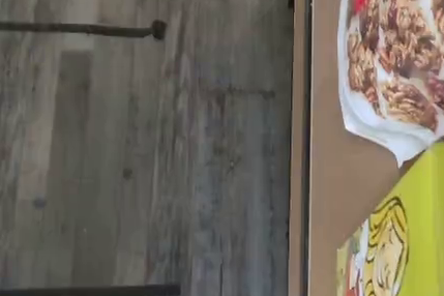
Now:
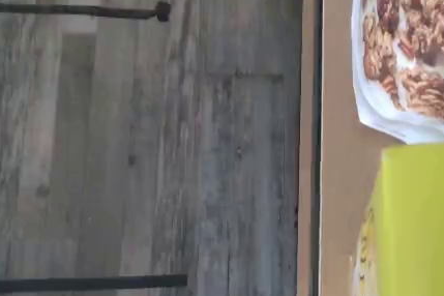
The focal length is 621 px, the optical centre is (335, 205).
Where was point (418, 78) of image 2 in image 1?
[396, 89]
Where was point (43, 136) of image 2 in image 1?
[41, 149]
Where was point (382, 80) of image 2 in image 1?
[365, 91]
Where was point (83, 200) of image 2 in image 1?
[79, 212]
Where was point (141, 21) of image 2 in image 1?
[137, 39]
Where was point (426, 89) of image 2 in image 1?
[403, 98]
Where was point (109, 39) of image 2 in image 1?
[105, 56]
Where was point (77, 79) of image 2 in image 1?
[74, 94]
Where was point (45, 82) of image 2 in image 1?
[42, 97]
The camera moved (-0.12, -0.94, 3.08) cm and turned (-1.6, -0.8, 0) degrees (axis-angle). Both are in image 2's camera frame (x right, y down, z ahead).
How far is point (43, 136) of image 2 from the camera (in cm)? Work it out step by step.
Match in image 1: (41, 149)
Lens distortion: small
Corrected for the turn = (41, 149) rotated by (1.6, 0.8, 0) degrees = (51, 132)
Disparity in x = 51 − 43 = 8 px, too small to triangulate
Depth by eye ≈ 101.6 cm
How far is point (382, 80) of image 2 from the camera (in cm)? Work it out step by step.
Match in image 1: (365, 91)
Lens distortion: small
Corrected for the turn = (365, 91) rotated by (1.6, 0.8, 0) degrees = (374, 73)
Disparity in x = 374 − 382 = -8 px, too small to triangulate
Depth by eye ≈ 25.6 cm
